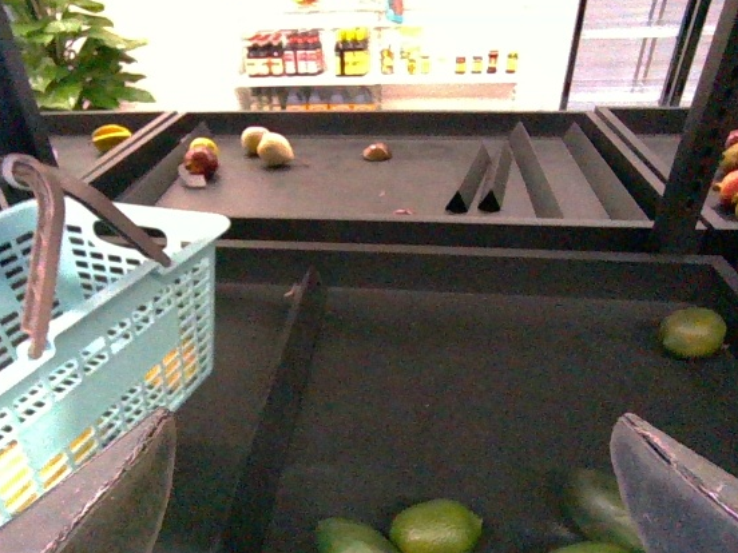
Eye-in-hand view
Prompt: Sideways distance, fingertips to the basket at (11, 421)? No need to be exact.
Response: Left by 0.23 meters.

Prompt: would 0.13 meters of forward travel leave the gripper short of the basket
True or false?
Response: True.

